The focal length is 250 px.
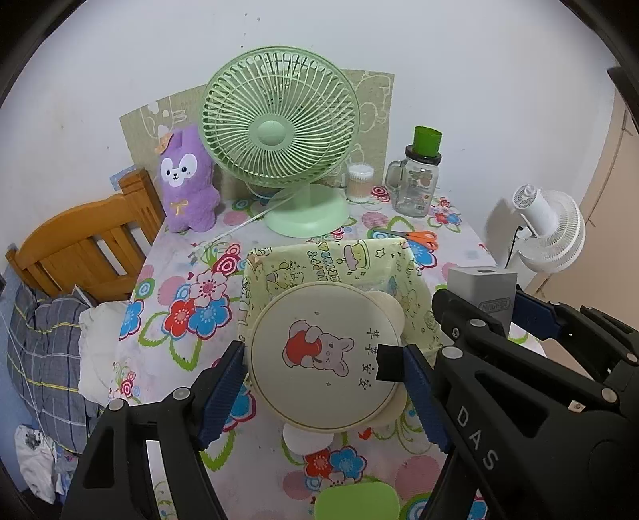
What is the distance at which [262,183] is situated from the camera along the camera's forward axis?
351 millimetres

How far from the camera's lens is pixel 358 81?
14.64 inches

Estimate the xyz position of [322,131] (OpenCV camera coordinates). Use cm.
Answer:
(0.0, -17.9, 26.0)

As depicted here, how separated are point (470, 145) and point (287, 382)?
0.70 meters

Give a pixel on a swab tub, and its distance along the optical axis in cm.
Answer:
[360,182], 47.5 cm

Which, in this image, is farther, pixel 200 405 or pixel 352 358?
pixel 352 358

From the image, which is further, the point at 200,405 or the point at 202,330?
the point at 202,330

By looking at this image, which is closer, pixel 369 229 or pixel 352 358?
pixel 352 358

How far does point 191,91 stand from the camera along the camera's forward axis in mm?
326

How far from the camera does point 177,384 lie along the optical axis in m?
0.27

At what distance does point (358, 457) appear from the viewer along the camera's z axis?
0.722ft

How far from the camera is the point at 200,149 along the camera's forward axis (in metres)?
0.38

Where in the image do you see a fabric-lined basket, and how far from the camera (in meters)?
(320,256), 0.296 meters

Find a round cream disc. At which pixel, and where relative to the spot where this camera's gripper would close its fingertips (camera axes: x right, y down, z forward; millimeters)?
(320,356), offset (-1, 0, -23)

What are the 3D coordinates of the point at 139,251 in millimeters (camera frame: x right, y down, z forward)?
(-541, -85, 577)

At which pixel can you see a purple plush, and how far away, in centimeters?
[188,180], 39.1 centimeters

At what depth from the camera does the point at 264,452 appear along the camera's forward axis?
0.22 metres

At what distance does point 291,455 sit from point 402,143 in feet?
2.05

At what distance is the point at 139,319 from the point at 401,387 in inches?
16.44

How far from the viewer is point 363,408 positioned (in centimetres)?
9.9

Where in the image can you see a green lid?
(356, 500)

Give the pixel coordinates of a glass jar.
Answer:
(415, 184)

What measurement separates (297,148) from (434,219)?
0.34m
